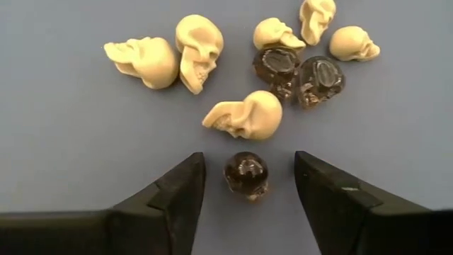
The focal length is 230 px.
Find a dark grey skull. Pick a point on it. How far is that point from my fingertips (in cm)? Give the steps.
Where the fingertips would meet: at (248, 166), depth ≈ 10.9 cm
Dark grey skull: at (246, 173), depth ≈ 9.4 cm
Ahead = object depth − fingertip depth = 9.4 − 10.9 = -1.5 cm
Right of the fingertips ≈ -0.2 cm
Down from the fingertips ≈ 0.1 cm
Straight-line distance = √(ahead² + right² + down²) = √((-1.5)² + (-0.2)² + 0.1²) = 1.5 cm
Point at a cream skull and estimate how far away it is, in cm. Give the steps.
Position in the image: (243, 116)
Opposite edges: (206, 115), (282, 115)
Size in pixels = 282 − 206 = 76 px
Real size ≈ 3.2 cm
Depth = focal length × real size ÷ size in pixels = 230 × 3.2 ÷ 76 = 9.7 cm
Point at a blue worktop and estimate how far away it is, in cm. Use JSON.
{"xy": [64, 127], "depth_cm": 10.8}
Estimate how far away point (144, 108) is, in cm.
11.1
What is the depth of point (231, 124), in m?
0.10
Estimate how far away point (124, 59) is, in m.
0.10
